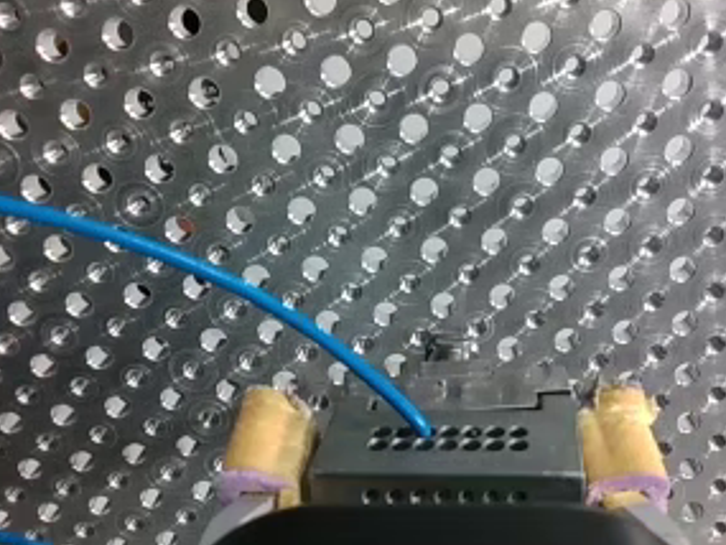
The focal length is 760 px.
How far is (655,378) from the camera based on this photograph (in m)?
0.254

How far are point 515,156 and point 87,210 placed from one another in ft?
0.438

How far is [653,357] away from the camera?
25.1 cm

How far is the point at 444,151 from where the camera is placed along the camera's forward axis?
0.233 m

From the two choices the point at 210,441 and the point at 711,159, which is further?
the point at 210,441

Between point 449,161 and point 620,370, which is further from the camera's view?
point 620,370

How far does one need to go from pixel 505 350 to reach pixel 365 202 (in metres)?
0.068

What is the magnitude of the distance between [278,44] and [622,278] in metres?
0.128

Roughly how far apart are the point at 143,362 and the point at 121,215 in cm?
5.2

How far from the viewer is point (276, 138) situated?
236 millimetres

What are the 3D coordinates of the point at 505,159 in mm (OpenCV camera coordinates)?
(43, -35, 232)

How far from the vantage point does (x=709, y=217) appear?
23.4 centimetres

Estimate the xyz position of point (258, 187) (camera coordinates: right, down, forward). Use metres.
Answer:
(-0.032, -0.026, 0.241)

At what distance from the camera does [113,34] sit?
9.05 inches

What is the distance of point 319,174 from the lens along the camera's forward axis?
0.238 m

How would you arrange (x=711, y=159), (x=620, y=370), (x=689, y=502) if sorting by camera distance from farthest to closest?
1. (x=689, y=502)
2. (x=620, y=370)
3. (x=711, y=159)

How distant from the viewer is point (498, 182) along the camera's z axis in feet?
0.770

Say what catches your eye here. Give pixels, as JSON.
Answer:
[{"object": "connector", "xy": [452, 467]}]
